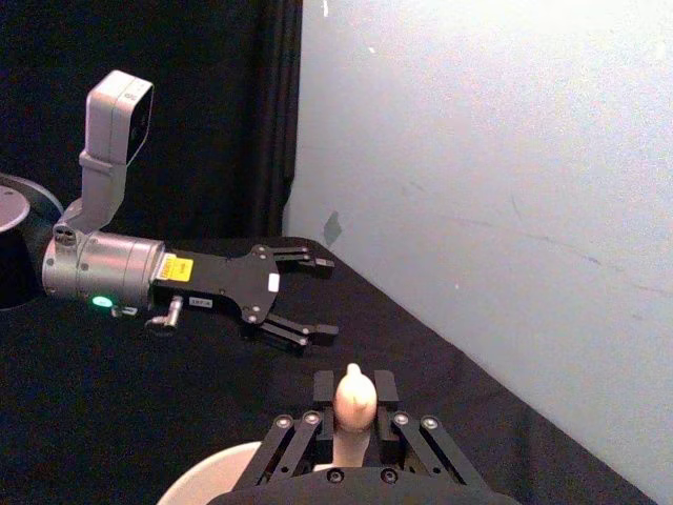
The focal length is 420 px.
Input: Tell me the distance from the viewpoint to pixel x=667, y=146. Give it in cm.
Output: 33.5
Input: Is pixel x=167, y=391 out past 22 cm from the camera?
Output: Yes.
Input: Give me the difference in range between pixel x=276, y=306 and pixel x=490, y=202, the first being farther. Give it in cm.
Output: 10.0
